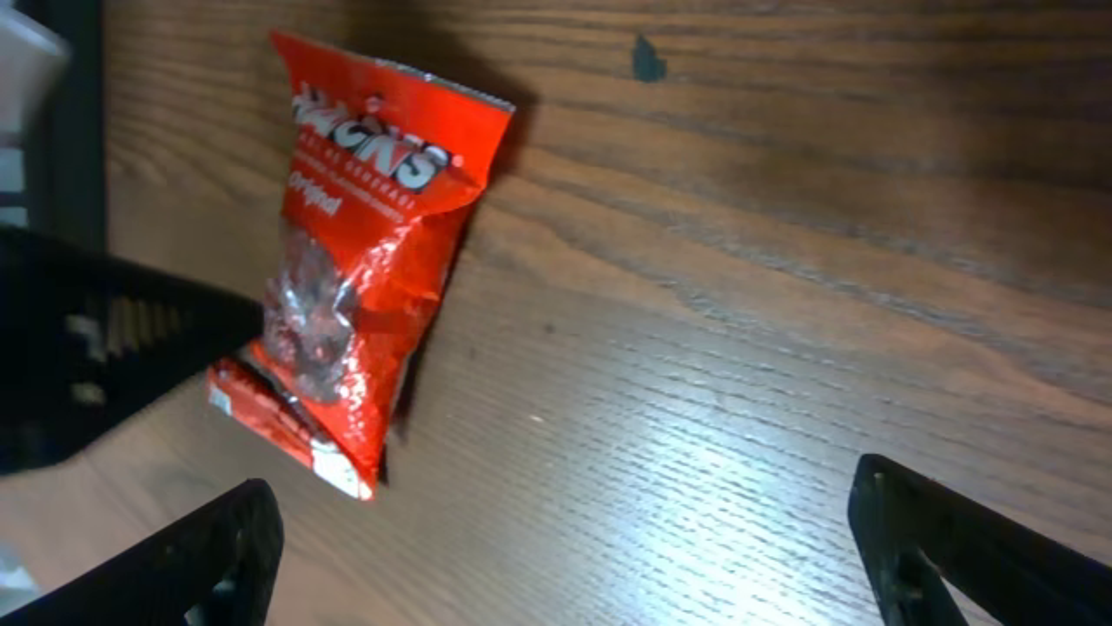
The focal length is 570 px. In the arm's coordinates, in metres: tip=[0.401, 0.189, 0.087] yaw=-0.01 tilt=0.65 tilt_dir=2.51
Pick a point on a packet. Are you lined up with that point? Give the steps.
Packet: pixel (400, 131)
Spot straight below the gripper: (714, 404)
Error right in the image ≈ -0.107 m
Error up in the image ≈ 0.092 m
Image right, in the arm's axes = (cos(yaw), sin(yaw)) = (cos(-0.01), sin(-0.01)) = (1.000, -0.010)
Image up, in the arm's axes = (-sin(yaw), cos(yaw)) = (0.010, 1.000)
Move = error right × image right + error up × image up = -0.107 × (1.000, -0.010) + 0.092 × (0.010, 1.000) = (-0.106, 0.093) m
New position = tip + move = (0.401, 0.189) + (-0.106, 0.093) = (0.295, 0.282) m
Distance to move = √((-0.106)² + 0.093²) = 0.141 m
Lined up (within 0.02 m)? 0.141 ≥ 0.02, so no
